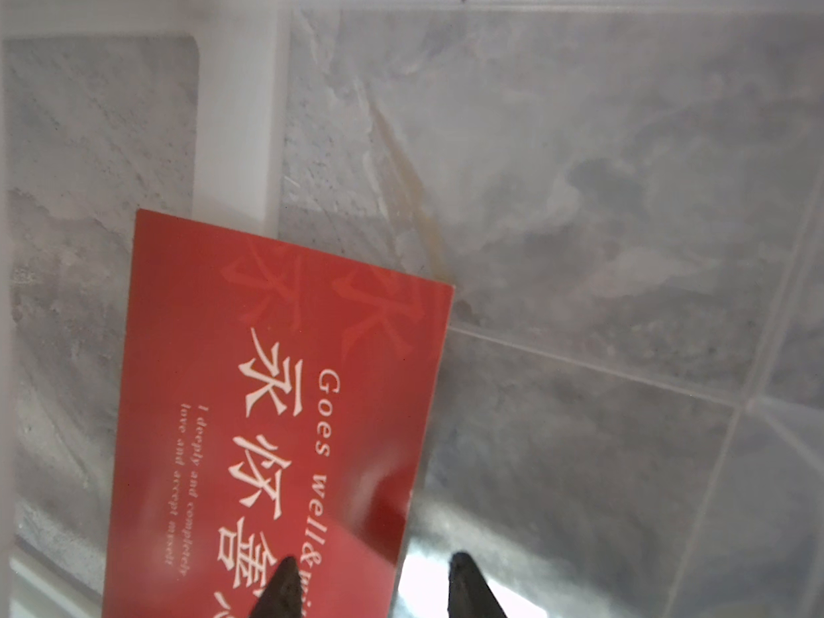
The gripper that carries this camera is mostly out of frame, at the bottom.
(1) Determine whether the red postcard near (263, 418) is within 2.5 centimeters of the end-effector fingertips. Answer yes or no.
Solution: No
